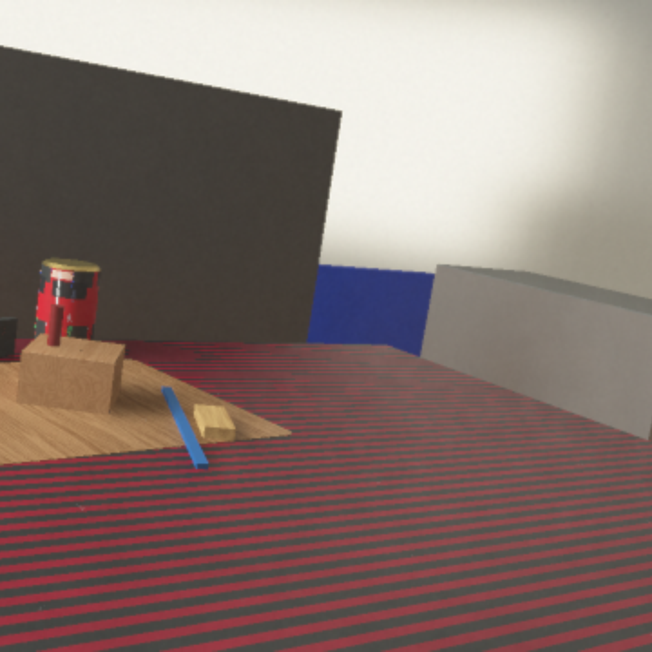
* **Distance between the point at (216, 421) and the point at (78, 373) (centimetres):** 14 centimeters
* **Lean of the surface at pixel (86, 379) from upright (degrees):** 0 deg
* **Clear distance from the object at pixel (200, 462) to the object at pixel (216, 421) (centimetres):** 1 centimeter
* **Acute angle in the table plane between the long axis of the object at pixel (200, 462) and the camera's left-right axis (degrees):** 73 deg
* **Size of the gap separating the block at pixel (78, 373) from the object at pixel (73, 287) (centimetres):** 15 centimeters
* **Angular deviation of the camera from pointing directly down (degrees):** 81 deg
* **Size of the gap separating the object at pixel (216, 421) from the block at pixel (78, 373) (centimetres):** 8 centimeters
